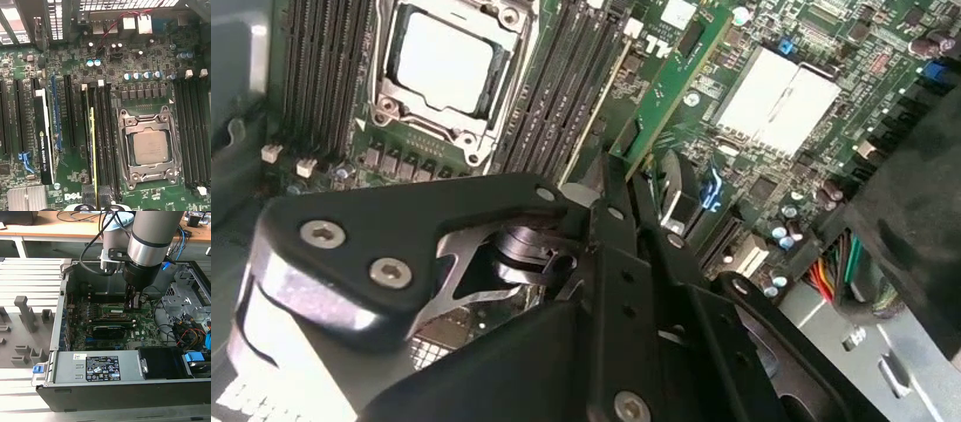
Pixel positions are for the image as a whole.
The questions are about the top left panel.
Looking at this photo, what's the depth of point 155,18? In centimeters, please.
about 27.0 cm

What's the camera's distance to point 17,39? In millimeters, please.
about 235 mm

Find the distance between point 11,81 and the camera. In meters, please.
about 0.247 m

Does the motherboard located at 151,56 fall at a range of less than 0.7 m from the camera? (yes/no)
yes

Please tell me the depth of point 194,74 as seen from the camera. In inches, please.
about 10.9 in

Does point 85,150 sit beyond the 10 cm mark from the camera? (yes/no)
yes

